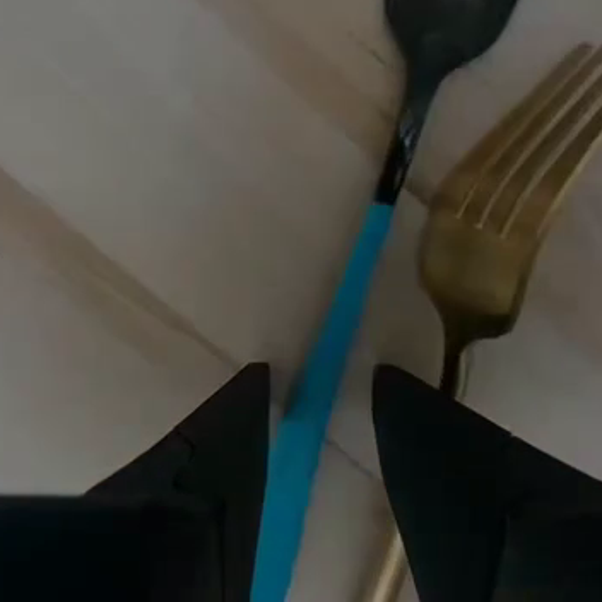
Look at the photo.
Estimate the sideways and vertical offset of the blue-handled utensil located at (x=329, y=363) from the gripper's line of sight. (in cm) left 0.1 centimetres, up 0.6 centimetres
